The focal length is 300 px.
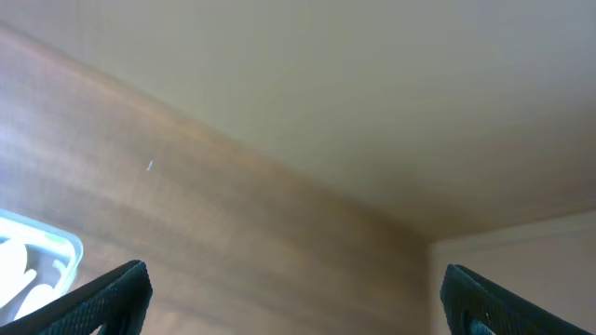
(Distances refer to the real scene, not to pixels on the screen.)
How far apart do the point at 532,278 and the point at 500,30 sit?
0.43m

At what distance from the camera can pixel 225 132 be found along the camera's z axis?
21.07 inches

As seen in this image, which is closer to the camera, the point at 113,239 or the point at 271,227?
the point at 113,239

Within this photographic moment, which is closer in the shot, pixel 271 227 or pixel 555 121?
pixel 555 121

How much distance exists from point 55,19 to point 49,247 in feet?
1.00

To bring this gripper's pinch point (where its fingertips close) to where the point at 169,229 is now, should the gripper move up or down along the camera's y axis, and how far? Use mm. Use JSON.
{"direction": "down", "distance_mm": 57}

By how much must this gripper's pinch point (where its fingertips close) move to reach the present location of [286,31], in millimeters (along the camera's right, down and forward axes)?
(-10, -188, 246)

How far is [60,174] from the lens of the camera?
0.40m

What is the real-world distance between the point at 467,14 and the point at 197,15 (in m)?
0.29

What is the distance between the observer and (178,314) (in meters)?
0.40

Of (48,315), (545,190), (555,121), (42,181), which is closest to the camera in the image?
(48,315)

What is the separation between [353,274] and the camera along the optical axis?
1.836ft

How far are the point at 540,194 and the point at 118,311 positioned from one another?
23.09 inches

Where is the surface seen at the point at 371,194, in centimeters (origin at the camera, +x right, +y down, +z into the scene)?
(14.8, 5.4, 59.2)

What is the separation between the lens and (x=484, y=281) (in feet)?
0.26

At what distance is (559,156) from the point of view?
40.2cm

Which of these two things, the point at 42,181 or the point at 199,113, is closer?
the point at 42,181

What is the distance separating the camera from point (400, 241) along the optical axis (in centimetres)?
65.1

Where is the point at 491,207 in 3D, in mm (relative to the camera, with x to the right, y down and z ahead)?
(348, 74, 533)

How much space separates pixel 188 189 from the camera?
47.8cm

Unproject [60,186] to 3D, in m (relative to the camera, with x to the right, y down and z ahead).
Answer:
(-0.312, 0.027, 0.397)

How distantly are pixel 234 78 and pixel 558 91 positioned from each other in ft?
1.26

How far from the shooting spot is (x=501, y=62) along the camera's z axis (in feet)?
1.02

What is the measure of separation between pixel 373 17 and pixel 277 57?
12.4 centimetres

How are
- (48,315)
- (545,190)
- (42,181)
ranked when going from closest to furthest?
1. (48,315)
2. (42,181)
3. (545,190)

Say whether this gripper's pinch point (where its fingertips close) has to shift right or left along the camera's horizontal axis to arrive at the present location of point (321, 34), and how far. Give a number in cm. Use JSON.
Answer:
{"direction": "right", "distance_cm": 2.9}

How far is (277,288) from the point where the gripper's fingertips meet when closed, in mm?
418
